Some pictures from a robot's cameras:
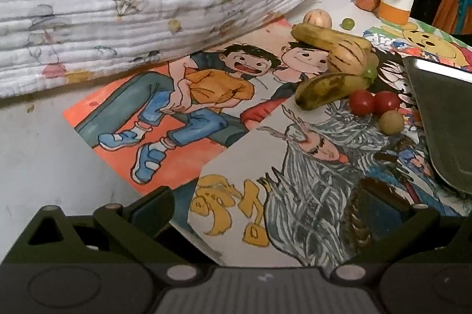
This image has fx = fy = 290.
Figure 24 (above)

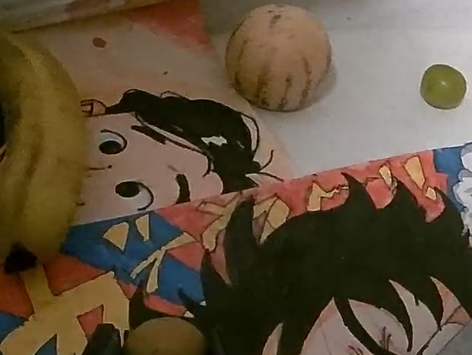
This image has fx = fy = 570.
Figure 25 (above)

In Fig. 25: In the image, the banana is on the left.
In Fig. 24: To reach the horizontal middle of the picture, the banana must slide left.
